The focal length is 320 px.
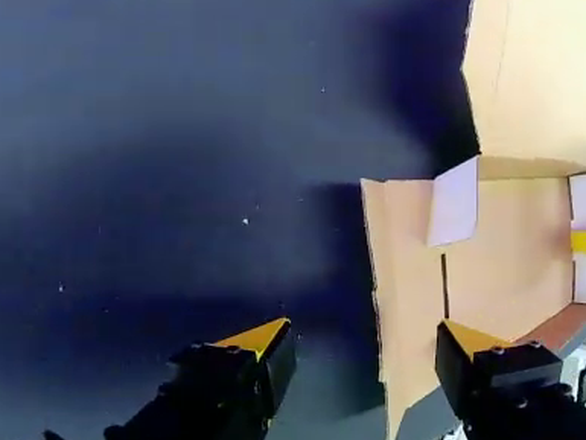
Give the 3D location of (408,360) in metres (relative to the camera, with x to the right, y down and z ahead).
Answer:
(0.065, 0.085, 0.171)

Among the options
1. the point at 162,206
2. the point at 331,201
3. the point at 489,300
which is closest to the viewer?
the point at 162,206

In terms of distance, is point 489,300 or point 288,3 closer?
point 288,3

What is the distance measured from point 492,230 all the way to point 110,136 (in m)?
0.24

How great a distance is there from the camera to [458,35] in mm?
191

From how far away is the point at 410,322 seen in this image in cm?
17.1

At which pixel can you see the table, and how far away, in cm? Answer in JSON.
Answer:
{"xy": [152, 124], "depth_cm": 13.9}

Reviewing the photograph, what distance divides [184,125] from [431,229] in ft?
0.47

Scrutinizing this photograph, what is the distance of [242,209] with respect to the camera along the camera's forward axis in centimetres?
15.0

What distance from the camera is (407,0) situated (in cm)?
17.9

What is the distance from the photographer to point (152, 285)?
0.14 meters

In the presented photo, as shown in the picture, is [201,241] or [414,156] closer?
[201,241]

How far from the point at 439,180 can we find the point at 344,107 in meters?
0.07

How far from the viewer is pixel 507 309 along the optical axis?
0.20 metres

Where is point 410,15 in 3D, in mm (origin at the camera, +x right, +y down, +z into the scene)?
(74, -142, 179)

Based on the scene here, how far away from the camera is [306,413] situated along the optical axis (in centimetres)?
15.6

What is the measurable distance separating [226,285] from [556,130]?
0.736 ft

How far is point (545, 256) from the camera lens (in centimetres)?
21.2
